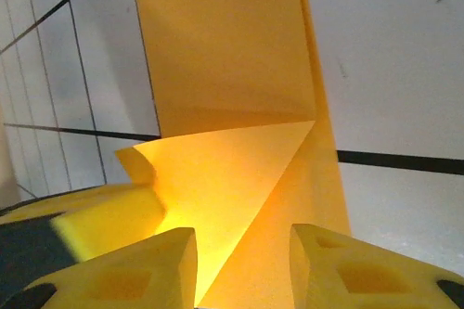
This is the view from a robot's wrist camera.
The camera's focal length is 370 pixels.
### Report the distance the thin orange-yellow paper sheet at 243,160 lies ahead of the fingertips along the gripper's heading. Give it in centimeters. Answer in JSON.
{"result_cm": 5.0}

